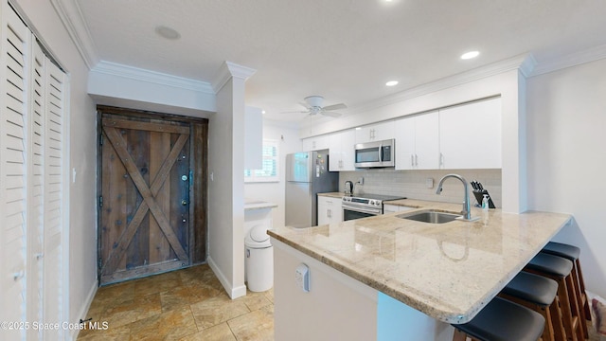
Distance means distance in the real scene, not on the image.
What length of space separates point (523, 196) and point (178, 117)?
4170 millimetres

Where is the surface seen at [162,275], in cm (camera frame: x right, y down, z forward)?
(-183, 136, 305)

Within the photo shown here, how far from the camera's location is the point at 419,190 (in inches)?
140

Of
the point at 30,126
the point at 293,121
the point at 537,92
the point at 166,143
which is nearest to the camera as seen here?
the point at 30,126

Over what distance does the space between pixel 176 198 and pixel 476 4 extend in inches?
145

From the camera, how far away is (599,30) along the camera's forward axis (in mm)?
1850

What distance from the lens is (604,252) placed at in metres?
2.10

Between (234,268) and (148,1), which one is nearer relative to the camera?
(148,1)

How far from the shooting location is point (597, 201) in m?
2.12

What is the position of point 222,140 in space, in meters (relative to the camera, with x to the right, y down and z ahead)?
(-0.99, -0.36, 2.85)

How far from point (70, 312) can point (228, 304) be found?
1.20 meters

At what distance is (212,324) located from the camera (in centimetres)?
205

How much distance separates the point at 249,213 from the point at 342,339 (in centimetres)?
212

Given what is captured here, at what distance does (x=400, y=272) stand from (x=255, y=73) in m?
2.46

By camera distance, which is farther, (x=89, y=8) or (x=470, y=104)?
(x=470, y=104)

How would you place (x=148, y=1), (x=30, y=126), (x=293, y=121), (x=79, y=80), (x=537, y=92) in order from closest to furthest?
(x=30, y=126), (x=148, y=1), (x=79, y=80), (x=537, y=92), (x=293, y=121)

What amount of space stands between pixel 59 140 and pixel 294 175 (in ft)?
11.8

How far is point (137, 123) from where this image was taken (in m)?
3.01

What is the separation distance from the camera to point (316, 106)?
3.39 metres

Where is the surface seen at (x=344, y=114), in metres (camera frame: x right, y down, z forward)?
(0.74, -1.01, 4.18)

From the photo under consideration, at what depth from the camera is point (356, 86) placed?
307 cm

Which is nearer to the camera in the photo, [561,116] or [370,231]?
[370,231]

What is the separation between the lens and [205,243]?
11.3 ft
